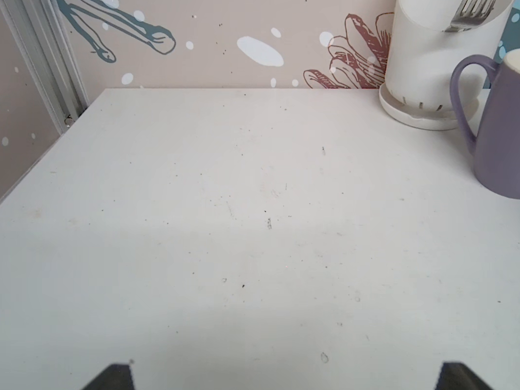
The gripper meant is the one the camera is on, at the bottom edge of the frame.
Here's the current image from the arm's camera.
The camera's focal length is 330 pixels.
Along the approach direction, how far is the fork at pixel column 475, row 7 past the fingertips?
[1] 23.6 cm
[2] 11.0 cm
1

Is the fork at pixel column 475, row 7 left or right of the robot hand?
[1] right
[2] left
1

